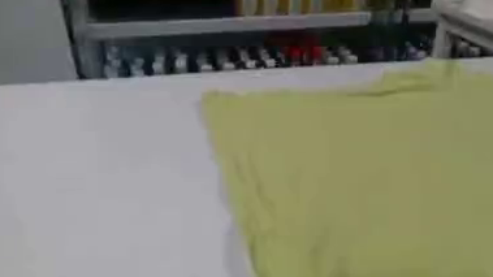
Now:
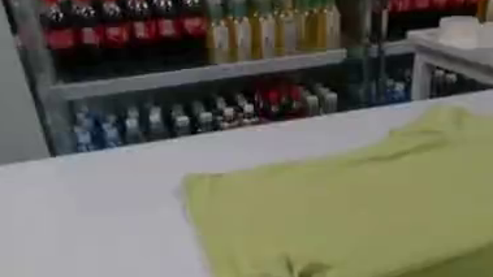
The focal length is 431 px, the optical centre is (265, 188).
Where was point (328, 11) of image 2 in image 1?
out of view
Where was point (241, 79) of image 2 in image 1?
[265, 34]
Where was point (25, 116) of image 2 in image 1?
[57, 54]
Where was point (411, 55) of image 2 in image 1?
[434, 23]
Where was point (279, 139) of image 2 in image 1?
[289, 81]
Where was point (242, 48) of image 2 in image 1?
[269, 2]
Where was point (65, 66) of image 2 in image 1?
[99, 6]
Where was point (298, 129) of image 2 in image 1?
[308, 74]
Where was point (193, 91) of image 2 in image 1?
[219, 43]
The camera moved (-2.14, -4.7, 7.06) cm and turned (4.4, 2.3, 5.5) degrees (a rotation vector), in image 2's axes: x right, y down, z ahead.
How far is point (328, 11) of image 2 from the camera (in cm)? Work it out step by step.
Same point in image 1: out of view, so can't triangulate
Depth by eye: about 133.3 cm
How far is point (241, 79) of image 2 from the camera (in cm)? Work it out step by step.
Same point in image 1: (265, 34)
Lens distortion: small
With the camera's turn undone = (265, 34) rotated by (-4.4, -2.3, -5.5) degrees = (235, 72)
Shift in y = 72 - 79 = -7 px, too small to triangulate
Depth by eye: about 151.9 cm
